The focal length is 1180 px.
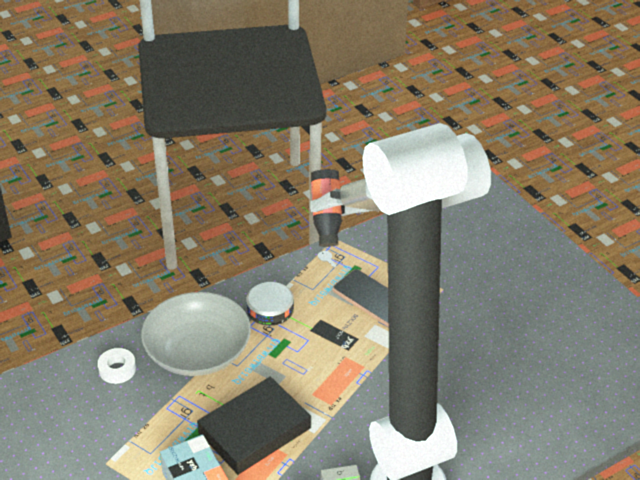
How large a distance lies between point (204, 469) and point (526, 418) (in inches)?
21.49

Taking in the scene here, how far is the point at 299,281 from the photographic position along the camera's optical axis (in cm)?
220.8

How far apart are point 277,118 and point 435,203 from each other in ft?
4.567

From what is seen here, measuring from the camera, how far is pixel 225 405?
76.51 inches

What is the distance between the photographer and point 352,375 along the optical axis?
2.039 metres

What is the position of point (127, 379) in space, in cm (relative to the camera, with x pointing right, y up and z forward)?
(-32.9, -23.9, 202.7)

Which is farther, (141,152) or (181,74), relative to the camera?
(141,152)

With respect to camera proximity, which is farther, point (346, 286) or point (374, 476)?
point (346, 286)

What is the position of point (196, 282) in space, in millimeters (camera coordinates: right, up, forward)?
(-320, -110, 3070)

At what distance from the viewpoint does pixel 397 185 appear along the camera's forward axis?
4.668 ft

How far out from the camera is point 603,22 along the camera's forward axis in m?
4.009

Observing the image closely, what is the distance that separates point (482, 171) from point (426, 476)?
0.482 metres

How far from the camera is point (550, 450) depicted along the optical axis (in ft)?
6.312

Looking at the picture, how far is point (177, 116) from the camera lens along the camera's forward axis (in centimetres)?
283.2

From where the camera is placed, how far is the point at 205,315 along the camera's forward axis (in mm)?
2118

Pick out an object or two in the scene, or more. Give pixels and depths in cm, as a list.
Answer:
- phone (364,294): 217.2 cm
- bowl (196,333): 210.3 cm

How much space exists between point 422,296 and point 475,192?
0.178m

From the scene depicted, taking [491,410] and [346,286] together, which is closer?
[491,410]
